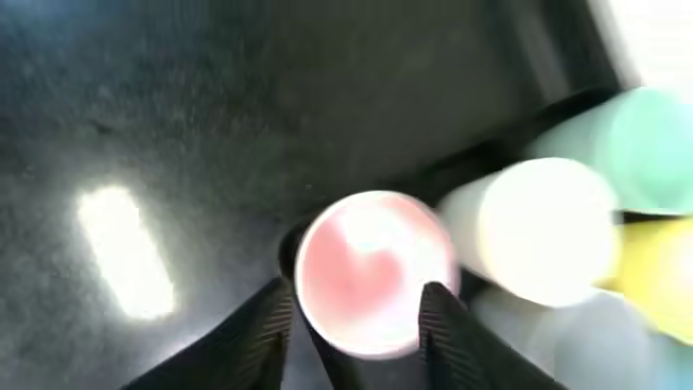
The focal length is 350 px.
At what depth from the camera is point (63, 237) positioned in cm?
21.3

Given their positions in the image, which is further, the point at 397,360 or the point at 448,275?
the point at 397,360

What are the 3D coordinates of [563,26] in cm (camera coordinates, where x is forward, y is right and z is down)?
(28.1, 18.2, -13.7)

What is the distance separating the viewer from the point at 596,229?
8.13 inches

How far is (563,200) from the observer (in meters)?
0.208

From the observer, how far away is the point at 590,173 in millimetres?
213

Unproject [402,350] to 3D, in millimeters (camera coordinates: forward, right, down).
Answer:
(172, 31, 76)

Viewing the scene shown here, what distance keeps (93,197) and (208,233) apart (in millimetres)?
73

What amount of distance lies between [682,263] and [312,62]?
0.279 meters

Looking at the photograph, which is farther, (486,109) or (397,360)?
(486,109)

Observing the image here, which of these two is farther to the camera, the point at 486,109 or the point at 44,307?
the point at 486,109

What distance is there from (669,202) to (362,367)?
0.231 metres

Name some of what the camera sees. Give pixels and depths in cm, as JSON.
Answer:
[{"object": "cream cup", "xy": [536, 229], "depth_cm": 20.8}, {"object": "pink cup", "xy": [374, 272], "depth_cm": 18.2}]

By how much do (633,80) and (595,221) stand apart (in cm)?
14.4

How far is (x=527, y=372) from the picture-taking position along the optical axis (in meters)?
0.055

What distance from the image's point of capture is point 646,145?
23.3 centimetres

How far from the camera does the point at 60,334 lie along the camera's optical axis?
0.207 metres

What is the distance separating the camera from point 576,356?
0.652 feet
